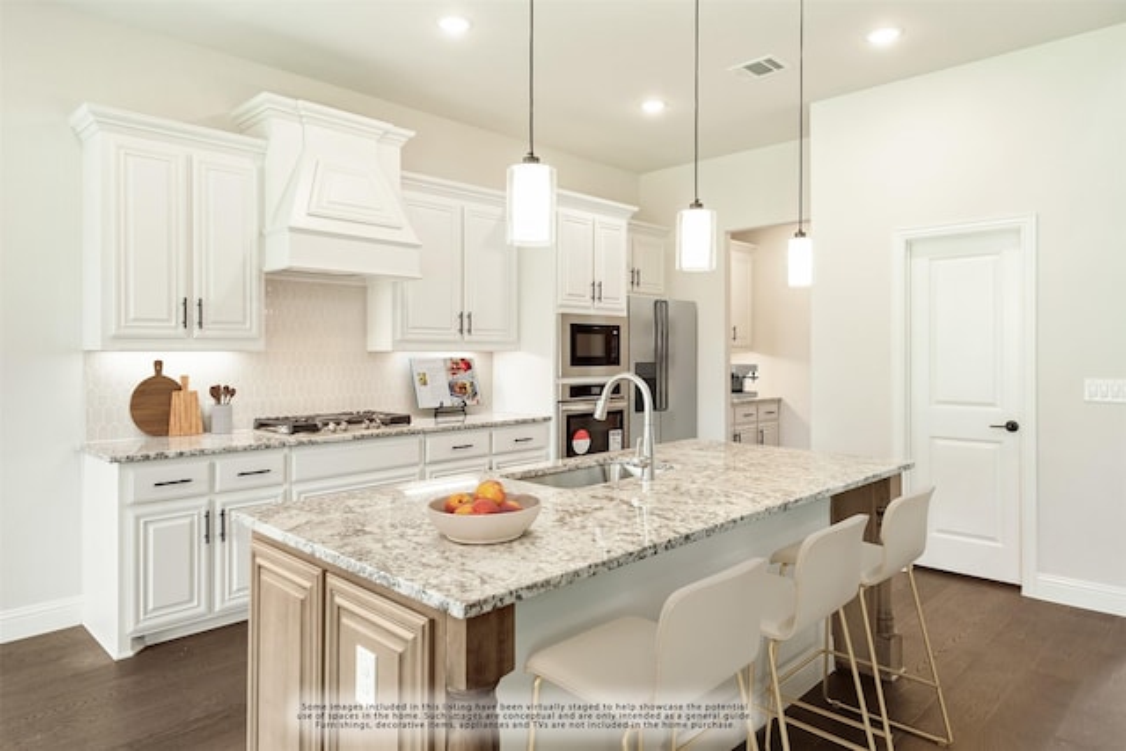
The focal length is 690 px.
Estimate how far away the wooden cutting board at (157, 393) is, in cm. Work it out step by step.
Edge pixels: (162, 360), (143, 434)
Physical span ≈ 38.2 cm
Apparent span = √((162 - 143)² + (434 - 360)²) = 76 px
Distance = focal length · physical span / apparent span = 690 · 38.2 / 76 = 346.8 cm
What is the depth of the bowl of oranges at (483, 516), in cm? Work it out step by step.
Edge pixels: (427, 508), (540, 508)
Physical span ≈ 26.9 cm
Apparent span = 540 - 427 = 113 px
Distance = focal length · physical span / apparent span = 690 · 26.9 / 113 = 164.3 cm
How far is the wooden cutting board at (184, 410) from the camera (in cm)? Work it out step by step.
Edge pixels: (182, 375), (186, 436)
Physical span ≈ 31.3 cm
Apparent span = √((186 - 182)² + (436 - 375)²) = 61 px
Distance = focal length · physical span / apparent span = 690 · 31.3 / 61 = 354.0 cm
